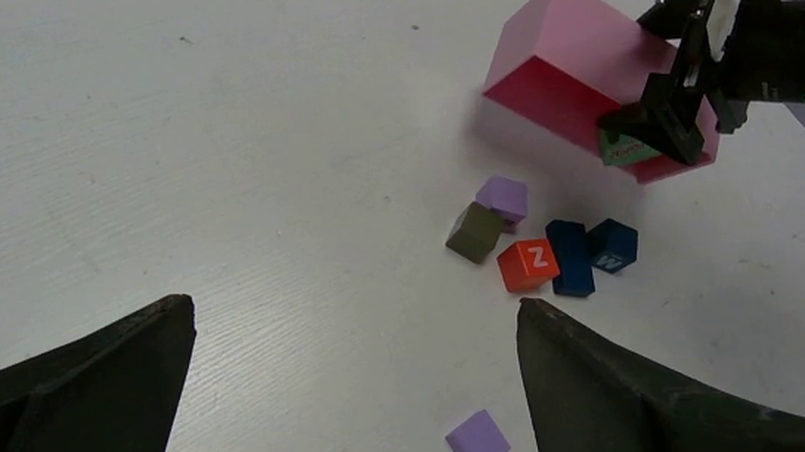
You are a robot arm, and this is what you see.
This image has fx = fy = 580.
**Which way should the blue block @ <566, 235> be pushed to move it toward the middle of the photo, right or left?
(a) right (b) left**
b

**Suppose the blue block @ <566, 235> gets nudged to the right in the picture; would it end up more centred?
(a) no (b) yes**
a

